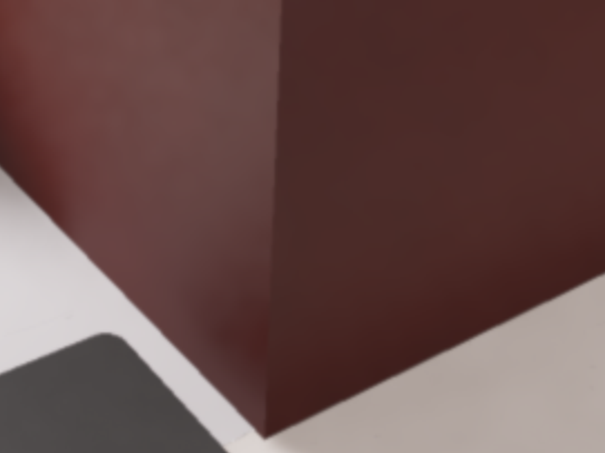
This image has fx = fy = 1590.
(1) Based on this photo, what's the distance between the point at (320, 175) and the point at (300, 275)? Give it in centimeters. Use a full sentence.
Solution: Going straight from the point at (320, 175) to the point at (300, 275) covers 3.9cm.
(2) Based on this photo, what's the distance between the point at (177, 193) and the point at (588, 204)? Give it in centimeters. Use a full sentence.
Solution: Going straight from the point at (177, 193) to the point at (588, 204) covers 16.5cm.
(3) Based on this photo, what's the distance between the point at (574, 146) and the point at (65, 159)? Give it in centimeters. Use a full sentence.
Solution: Going straight from the point at (574, 146) to the point at (65, 159) covers 19.8cm.
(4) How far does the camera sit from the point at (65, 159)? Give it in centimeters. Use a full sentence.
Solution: Along the camera's viewing axis, the point at (65, 159) is 62.9cm out.
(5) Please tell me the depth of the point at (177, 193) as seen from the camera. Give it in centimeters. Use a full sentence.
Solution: The distance from the camera to the point at (177, 193) is 55.7cm.
